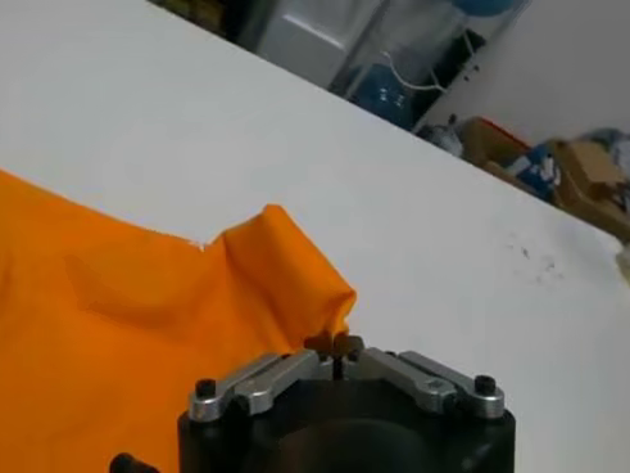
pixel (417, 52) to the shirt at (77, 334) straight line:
1897 millimeters.
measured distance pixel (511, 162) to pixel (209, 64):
2033 millimeters.
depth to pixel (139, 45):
430 millimeters.
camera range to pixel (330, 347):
236 millimeters.
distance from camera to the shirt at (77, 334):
258 millimeters.
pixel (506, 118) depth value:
2091 millimeters.
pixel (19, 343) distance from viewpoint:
247 millimeters.
